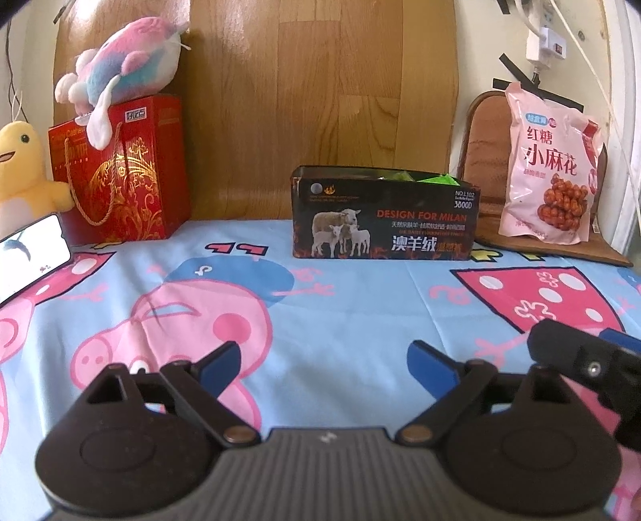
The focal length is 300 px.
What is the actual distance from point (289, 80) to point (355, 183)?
22.1cm

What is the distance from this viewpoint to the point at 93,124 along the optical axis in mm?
233

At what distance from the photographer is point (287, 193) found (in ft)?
1.43

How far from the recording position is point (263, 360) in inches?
6.95

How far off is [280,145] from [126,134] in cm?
22.3

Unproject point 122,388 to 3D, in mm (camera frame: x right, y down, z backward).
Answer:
(-62, 34, -70)

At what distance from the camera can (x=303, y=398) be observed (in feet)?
0.50

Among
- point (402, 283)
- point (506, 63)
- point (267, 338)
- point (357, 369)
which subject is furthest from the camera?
point (506, 63)

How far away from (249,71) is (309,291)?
33.6cm

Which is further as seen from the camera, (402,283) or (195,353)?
(402,283)

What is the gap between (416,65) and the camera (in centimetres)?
33.1

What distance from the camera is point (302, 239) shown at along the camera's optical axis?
0.963 ft

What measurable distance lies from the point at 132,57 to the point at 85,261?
0.26 metres

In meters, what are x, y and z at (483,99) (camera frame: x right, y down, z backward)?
(0.244, -0.276, -0.359)

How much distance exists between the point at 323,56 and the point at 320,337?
372 millimetres

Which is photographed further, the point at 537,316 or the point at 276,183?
the point at 276,183

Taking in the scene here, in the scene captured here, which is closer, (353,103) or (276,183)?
(353,103)

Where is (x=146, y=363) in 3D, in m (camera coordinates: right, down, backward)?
(-0.117, 0.057, -0.162)

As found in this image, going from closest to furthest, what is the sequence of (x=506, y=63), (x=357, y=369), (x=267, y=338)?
(x=357, y=369) → (x=267, y=338) → (x=506, y=63)

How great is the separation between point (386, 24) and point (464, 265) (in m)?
0.35

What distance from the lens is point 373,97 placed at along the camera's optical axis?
1.191 ft

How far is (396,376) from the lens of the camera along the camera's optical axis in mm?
167

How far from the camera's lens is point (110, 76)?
21.8 centimetres
